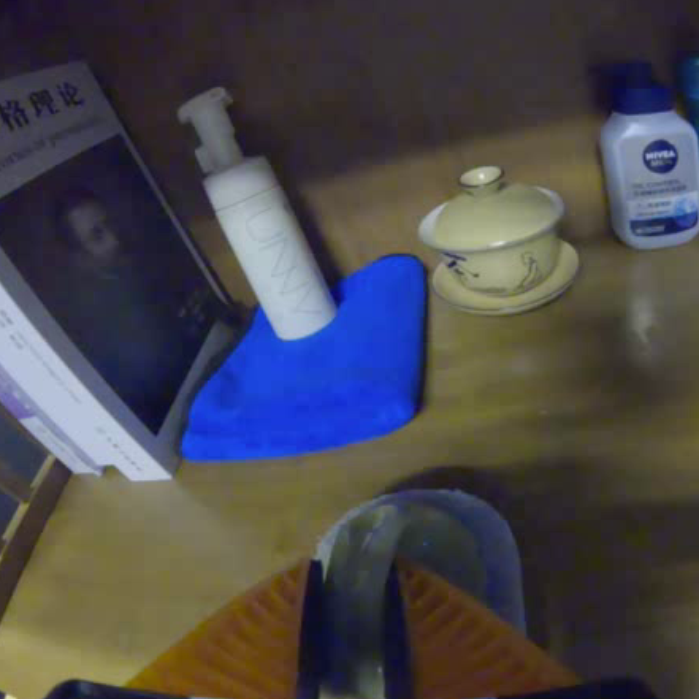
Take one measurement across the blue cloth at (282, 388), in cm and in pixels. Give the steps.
Physical size ≈ 14.4 cm
Edge pixels: (184, 431), (423, 328)
Size in pixels = √((423 - 184)² + (431 - 328)²) = 260 px
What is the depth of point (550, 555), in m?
0.16
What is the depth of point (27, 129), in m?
0.20
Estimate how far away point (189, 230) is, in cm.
33.7
